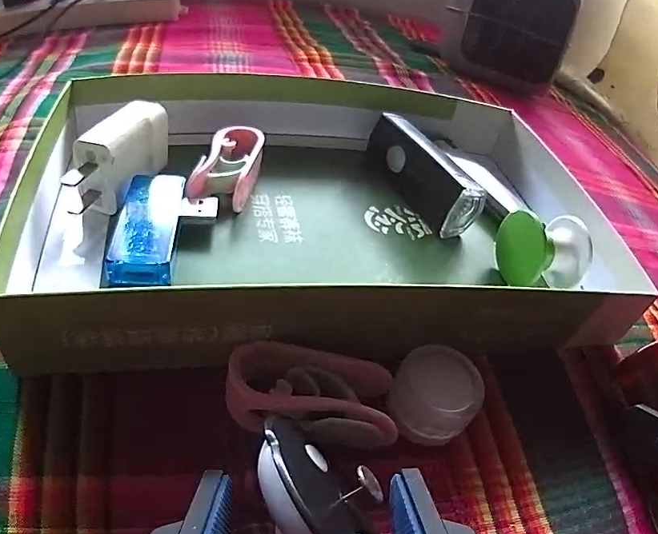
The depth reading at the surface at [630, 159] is 40.4 cm.
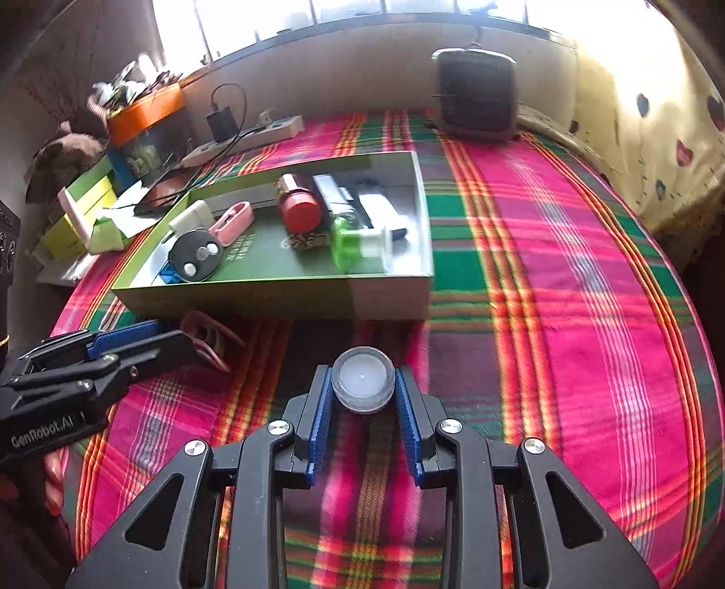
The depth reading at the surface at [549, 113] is 36.4 cm.
